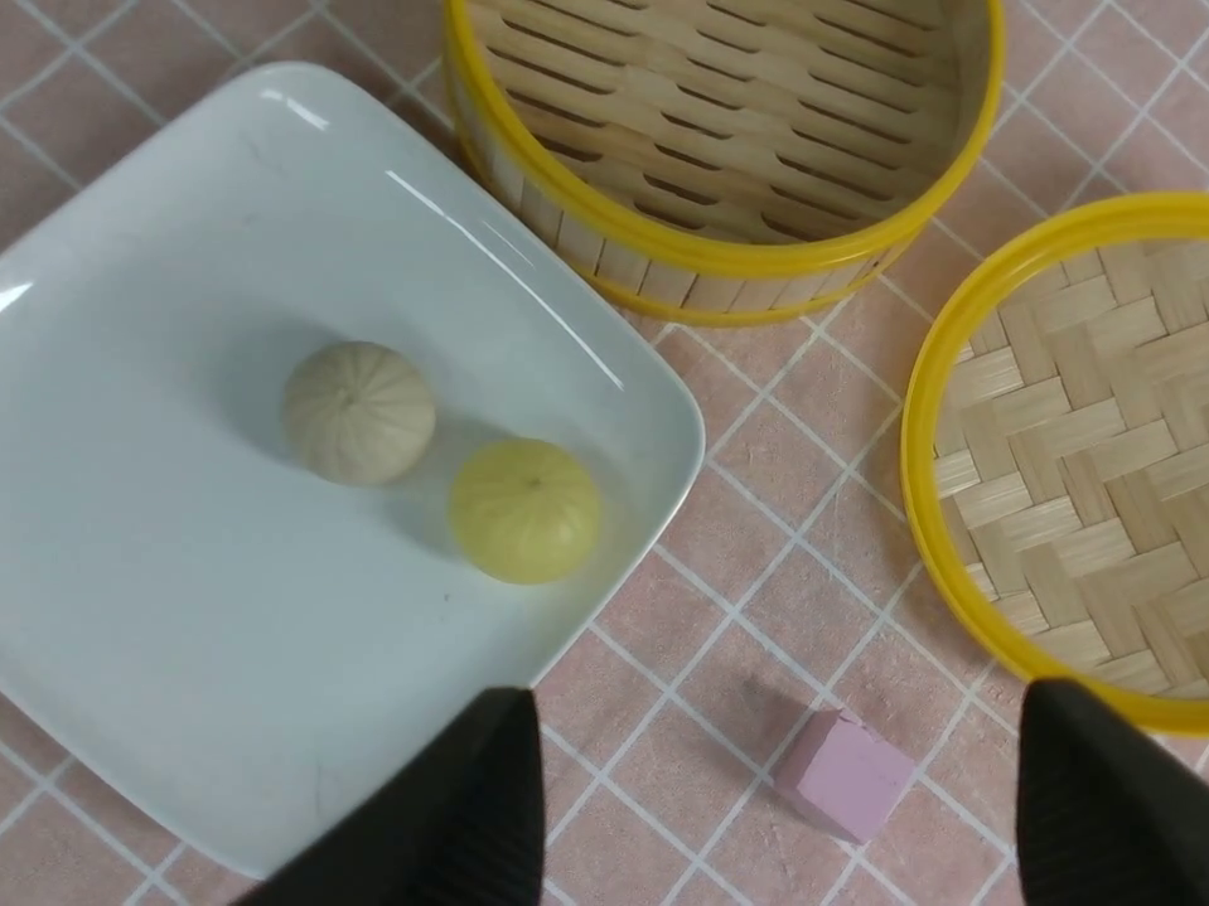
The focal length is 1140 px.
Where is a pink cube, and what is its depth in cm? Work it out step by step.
Location: (842, 775)
Endpoints: (795, 743), (893, 808)
Apparent span = √((893 − 795)² + (808 − 743)²) = 118 px
Actual span ≈ 4.3 cm
Depth = focal length × actual span ÷ apparent span = 1140 × 4.3 ÷ 118 = 41.5 cm
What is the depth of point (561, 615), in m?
0.43
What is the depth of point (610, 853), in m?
0.43
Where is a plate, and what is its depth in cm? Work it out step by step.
Location: (232, 618)
Endpoints: (29, 712), (502, 208)
Apparent span = √((502 − 29)² + (712 − 208)²) = 691 px
Actual span ≈ 24.4 cm
Depth = focal length × actual span ÷ apparent span = 1140 × 24.4 ÷ 691 = 40.3 cm
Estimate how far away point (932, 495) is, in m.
0.48
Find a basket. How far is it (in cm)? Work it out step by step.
Location: (725, 141)
Endpoints: (470, 161), (973, 161)
Apparent span = 973 − 470 = 503 px
Actual span ≈ 20.0 cm
Depth = focal length × actual span ÷ apparent span = 1140 × 20.0 ÷ 503 = 45.3 cm
